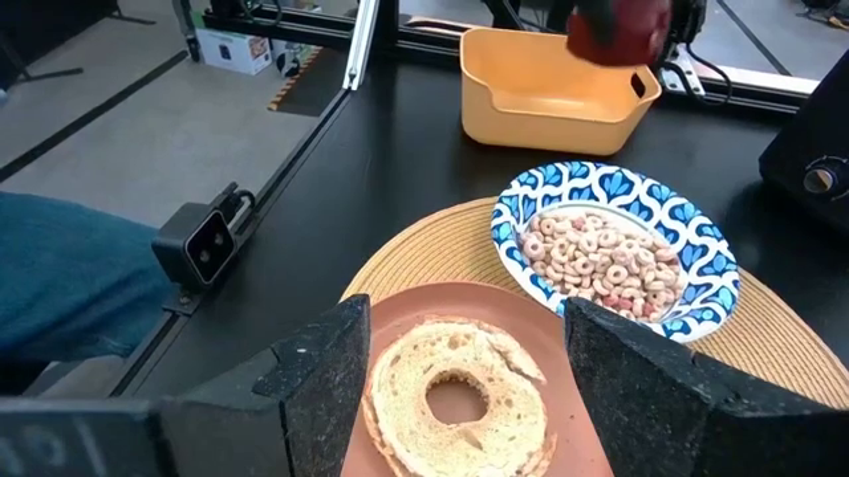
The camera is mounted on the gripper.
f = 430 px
[request] Lateral shift needed to align the end effector with the plate @ x=564, y=184 (centimetres)? Use a full sentence.
[reply] The arm's lateral step to align the jaws with the plate @ x=564, y=184 is 10.8 cm right.
[request] Is the plate @ x=564, y=184 still farther away than 50 cm along the line the tool tip is pointing?
[reply] no
